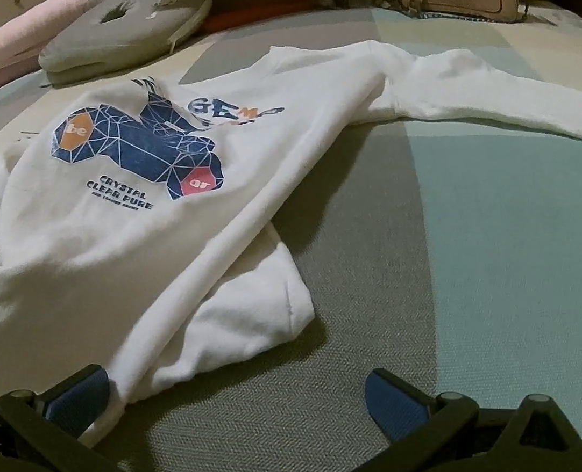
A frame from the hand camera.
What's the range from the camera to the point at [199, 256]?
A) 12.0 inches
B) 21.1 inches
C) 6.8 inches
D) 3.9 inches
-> C
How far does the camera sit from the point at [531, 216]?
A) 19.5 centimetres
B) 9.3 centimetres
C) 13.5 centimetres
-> A
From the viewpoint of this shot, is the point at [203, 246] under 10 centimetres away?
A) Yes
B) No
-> B
